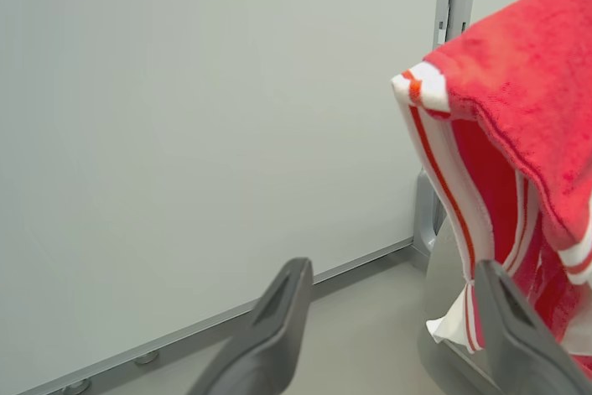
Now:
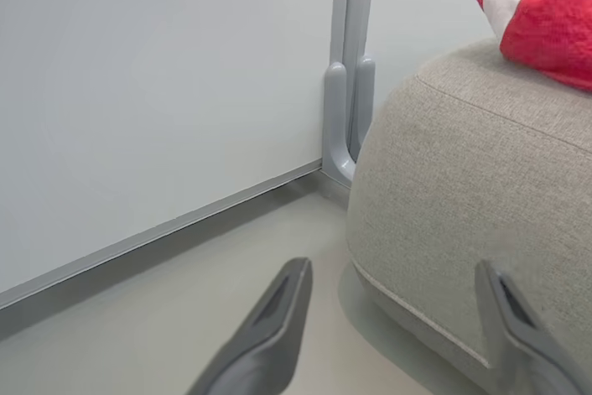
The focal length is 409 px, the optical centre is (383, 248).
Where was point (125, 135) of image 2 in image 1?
[281, 225]
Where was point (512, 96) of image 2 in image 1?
hidden
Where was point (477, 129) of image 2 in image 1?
hidden
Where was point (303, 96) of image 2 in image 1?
[400, 193]
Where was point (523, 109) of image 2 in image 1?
hidden
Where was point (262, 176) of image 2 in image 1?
[366, 250]
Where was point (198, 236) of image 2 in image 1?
[317, 292]
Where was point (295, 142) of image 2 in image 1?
[392, 225]
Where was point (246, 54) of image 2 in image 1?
[361, 169]
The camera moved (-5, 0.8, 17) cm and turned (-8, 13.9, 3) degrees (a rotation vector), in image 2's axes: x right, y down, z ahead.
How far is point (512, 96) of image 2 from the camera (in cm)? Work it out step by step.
Same point in image 1: hidden, so can't triangulate
Depth by eye ≈ 32.5 cm
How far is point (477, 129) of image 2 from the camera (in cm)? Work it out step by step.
Same point in image 1: hidden, so can't triangulate
Depth by eye ≈ 32.4 cm
